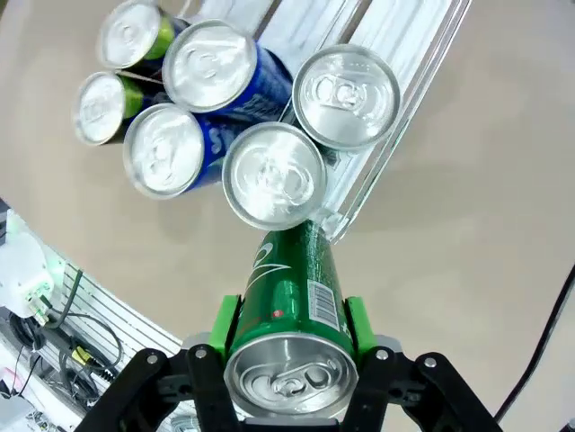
Prompt: Is it more than 200 millimeters from the camera to the surface at 539,164? Return a boolean.
Response: true

Prompt: How far off is the surface at 550,97 from whoever took this picture? Give it in mm. A rough figure will do. Tell me briefly.
Response: The depth is 230 millimeters.

Prompt: In this picture, how far from the camera is the surface at 70,390? Give it in mm. A rough figure will do. Tell me briefly.
Response: The camera is 637 millimeters from the surface at 70,390.

